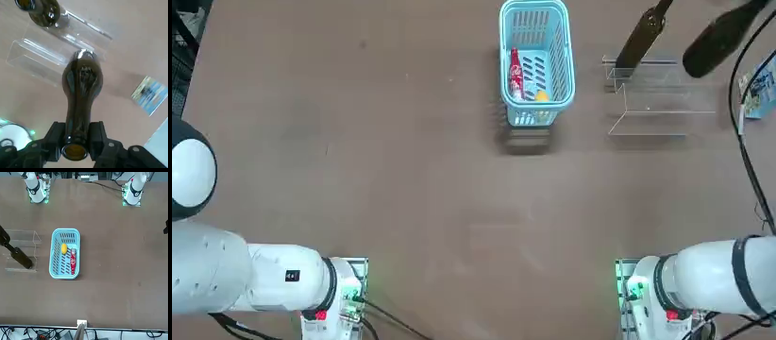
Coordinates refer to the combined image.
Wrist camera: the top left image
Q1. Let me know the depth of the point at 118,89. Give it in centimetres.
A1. Its depth is about 62.8 centimetres.

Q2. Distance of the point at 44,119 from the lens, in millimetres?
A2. 670 millimetres or so.

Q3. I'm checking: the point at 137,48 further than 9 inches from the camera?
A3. Yes.

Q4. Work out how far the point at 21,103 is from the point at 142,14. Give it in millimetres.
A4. roughly 644 millimetres

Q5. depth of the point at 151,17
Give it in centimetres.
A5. I'd say 53.0 centimetres.

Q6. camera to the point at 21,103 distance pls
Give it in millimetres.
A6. Approximately 637 millimetres.

